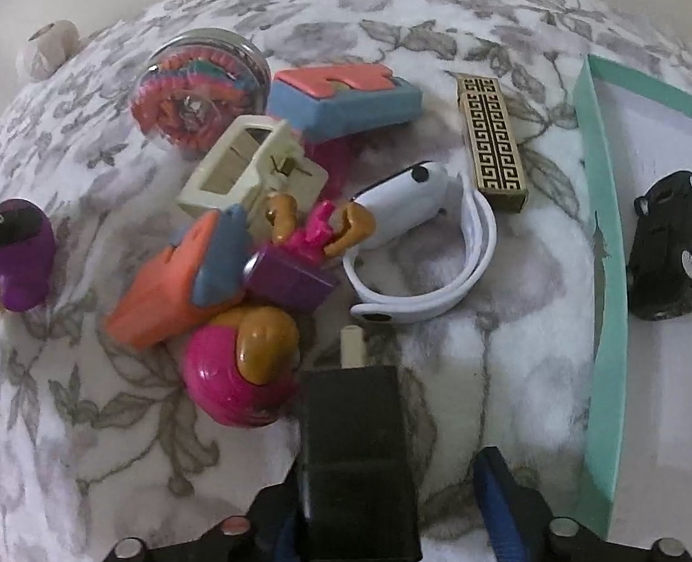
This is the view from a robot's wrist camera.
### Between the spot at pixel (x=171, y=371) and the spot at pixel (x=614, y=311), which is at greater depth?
Looks like the spot at pixel (x=171, y=371).

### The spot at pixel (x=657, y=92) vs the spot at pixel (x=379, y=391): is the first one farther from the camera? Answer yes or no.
Yes.

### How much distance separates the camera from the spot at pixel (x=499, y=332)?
The depth is 12.9 centimeters.

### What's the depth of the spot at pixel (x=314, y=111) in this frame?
Approximately 13.4 centimeters.

